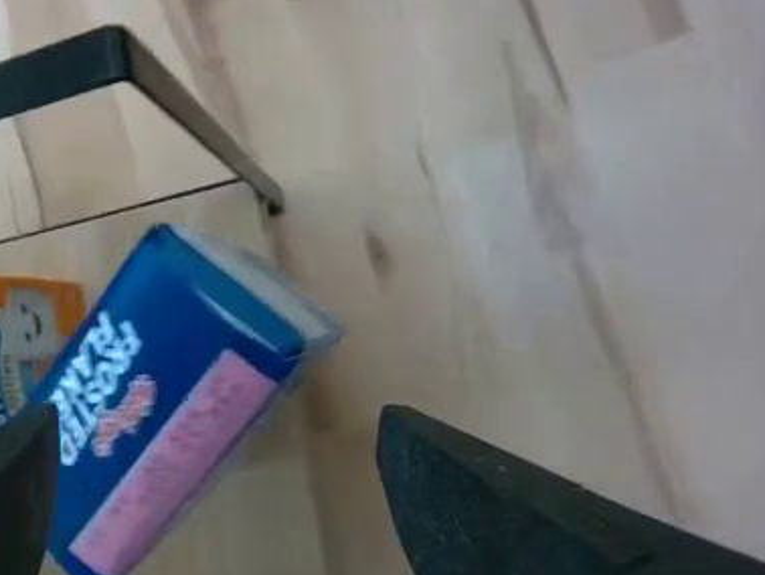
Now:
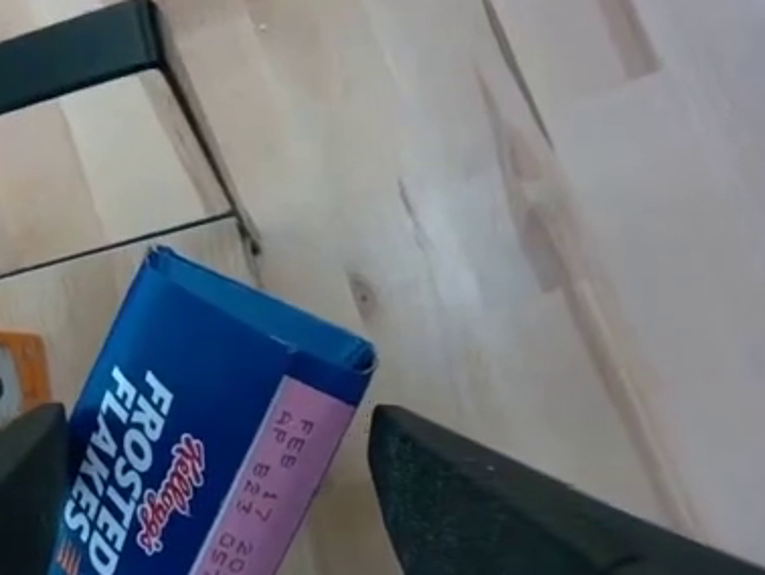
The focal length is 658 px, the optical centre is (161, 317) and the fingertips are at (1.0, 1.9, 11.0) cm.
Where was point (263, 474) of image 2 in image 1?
[194, 417]
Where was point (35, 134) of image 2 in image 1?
[83, 108]
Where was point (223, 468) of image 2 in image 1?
[167, 407]
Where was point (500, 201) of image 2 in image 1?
[515, 166]
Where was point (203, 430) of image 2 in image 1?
[159, 374]
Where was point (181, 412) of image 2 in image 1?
[146, 357]
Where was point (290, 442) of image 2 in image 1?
[220, 399]
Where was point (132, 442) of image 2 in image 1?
[102, 371]
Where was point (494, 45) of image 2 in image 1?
[520, 11]
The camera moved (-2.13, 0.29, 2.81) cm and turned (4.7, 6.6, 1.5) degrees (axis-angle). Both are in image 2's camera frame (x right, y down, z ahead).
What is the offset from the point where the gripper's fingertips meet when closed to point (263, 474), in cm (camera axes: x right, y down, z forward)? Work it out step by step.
In image 1: (194, 417)
Lens distortion: small
Without the rotation = (194, 417) rotated by (-4.7, -6.6, -1.5) degrees = (121, 473)
Disparity in x = 121 - 263 = -142 px
Pixels from centre = 121 - 161 = -40 px
Depth = (focal length · move right - pixels from centre · move ahead) / disparity = (658 · (-2.13) - (-40) · 2.81) / (-142) = (-1401.54 - (-112.4)) / (-142) = -1289.14 / (-142) = 9.1 cm
Right of the camera = (x - centre x) · depth / focal length = (263 - 161) · 9.1 / 658 = 1.4 cm
Down from the camera = (y - centre y) · depth / focal length = (474 - 317) · 9.1 / 658 = 2.2 cm
Offset = (right, down, depth) - fingertips = (1.4, 2.2, 9.1) - (1.0, 1.9, 11.0) = (0.4, 0.3, -1.9) cm
Would closing now pinch that exact spot? yes
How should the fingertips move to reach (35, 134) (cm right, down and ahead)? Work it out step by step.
In image 1: (83, 108)
Lens distortion: small
Without the rotation = (83, 108) rotated by (-4.7, -6.6, -1.5) degrees = (3, 165)
Disparity in x = 3 - 35 = -32 px
Pixels from centre = 3 - 161 = -158 px
Depth = (focal length · move right - pixels from centre · move ahead) / disparity = (658 · (-2.13) - (-158) · 2.81) / (-32) = (-1401.54 - (-443.98)) / (-32) = -957.56 / (-32) = 29.9 cm
Right of the camera = (x - centre x) · depth / focal length = (35 - 161) · 29.9 / 658 = -5.7 cm
Down from the camera = (y - centre y) · depth / focal length = (134 - 317) · 29.9 / 658 = -8.3 cm
Offset = (right, down, depth) - fingertips = (-5.7, -8.3, 29.9) - (1.0, 1.9, 11.0) = (-6.7, -10.2, 18.9) cm
Would closing now pinch that exact spot? no
